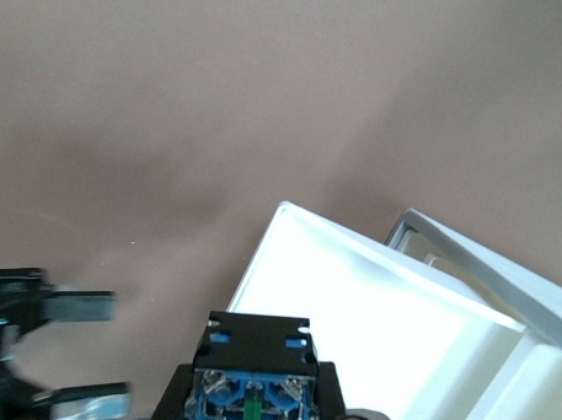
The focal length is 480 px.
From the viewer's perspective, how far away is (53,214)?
0.427m

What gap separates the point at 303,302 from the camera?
0.304 meters

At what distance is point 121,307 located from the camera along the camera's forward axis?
1.484 ft

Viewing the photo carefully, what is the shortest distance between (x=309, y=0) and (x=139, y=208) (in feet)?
0.760

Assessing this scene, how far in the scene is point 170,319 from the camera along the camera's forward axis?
0.458m

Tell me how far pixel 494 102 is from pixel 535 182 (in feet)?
0.287

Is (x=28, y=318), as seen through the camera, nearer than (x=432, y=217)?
Yes

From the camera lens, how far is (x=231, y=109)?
1.356ft

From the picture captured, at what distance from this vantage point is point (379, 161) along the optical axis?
0.431 meters

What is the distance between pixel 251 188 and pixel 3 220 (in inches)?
8.83

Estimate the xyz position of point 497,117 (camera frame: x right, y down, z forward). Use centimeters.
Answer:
(19.5, -8.4, 42.6)

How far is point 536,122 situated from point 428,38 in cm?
12.8

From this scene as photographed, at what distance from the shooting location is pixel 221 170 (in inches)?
16.76

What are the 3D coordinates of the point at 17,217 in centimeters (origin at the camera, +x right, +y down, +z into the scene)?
(-23.6, 0.7, 42.6)

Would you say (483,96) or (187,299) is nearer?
(483,96)

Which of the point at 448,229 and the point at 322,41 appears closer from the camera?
the point at 322,41

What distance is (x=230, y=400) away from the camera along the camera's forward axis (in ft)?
0.430
